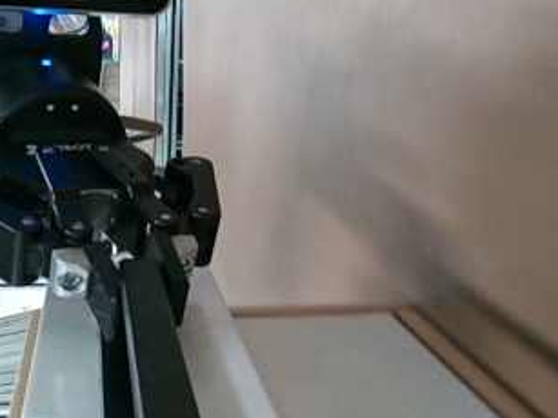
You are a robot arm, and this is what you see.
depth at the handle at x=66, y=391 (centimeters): 21
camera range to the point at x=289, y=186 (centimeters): 65
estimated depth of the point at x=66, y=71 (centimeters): 32
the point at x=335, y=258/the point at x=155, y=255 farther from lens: point at x=335, y=258
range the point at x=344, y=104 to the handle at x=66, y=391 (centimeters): 35
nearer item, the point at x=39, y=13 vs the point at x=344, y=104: point at x=39, y=13
